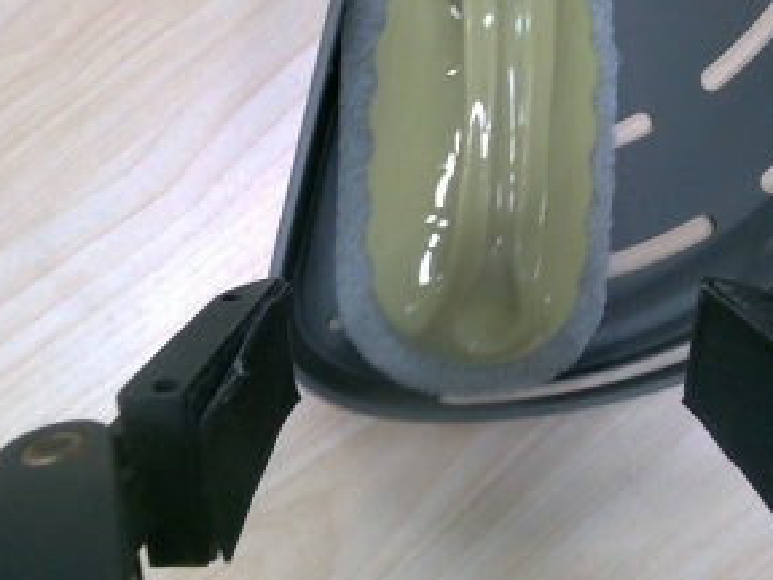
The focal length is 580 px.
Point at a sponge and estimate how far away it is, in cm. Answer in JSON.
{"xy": [476, 98], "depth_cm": 14.1}
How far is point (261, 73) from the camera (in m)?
0.184
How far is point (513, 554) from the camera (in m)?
0.196
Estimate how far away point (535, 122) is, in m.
0.142
